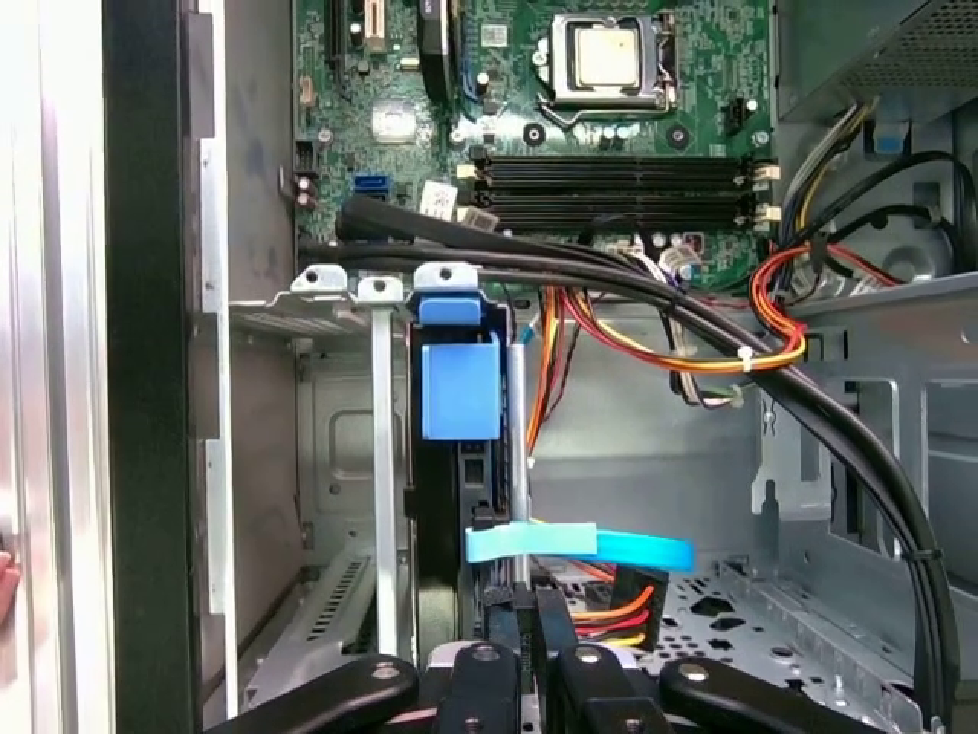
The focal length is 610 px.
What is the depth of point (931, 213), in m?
0.326
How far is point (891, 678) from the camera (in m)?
0.201
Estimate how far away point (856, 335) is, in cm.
25.2
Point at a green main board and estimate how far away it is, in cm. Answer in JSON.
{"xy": [722, 34], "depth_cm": 31.3}
